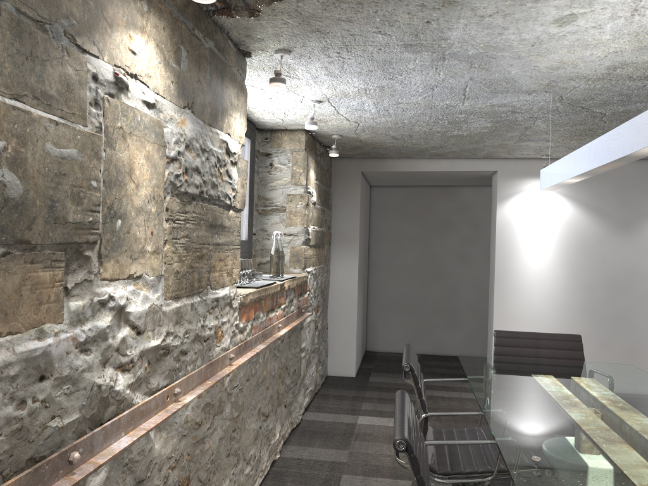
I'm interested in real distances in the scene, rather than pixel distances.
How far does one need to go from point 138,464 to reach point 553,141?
3.88 m

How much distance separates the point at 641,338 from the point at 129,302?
5000mm

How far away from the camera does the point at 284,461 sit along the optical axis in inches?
131

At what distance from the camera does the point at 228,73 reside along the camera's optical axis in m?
2.32

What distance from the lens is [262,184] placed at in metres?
4.22

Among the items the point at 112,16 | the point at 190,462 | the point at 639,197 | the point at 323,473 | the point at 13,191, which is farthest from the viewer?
the point at 639,197

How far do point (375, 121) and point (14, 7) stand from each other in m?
2.94

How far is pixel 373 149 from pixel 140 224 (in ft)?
11.8

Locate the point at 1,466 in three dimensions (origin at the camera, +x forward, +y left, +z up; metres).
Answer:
(1.06, 0.61, -0.42)

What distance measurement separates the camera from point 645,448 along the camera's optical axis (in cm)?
172

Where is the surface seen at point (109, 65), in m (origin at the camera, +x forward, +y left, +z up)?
(1.41, 0.54, 0.45)

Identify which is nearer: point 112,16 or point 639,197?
point 112,16

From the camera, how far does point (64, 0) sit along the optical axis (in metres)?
1.22

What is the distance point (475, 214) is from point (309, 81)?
4.20m

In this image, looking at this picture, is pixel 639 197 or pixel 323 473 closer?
pixel 323 473

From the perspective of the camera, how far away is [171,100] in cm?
178

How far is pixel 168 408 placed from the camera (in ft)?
5.65

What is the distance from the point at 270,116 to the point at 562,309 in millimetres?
3293

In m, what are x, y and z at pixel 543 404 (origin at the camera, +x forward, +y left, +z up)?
(2.18, -0.85, -0.63)

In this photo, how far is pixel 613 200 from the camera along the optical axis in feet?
16.9

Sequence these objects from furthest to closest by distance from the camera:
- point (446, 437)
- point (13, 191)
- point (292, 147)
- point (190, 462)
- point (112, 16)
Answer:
point (292, 147) > point (446, 437) > point (190, 462) > point (112, 16) > point (13, 191)

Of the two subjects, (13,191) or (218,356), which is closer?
(13,191)

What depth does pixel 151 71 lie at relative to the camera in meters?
1.63
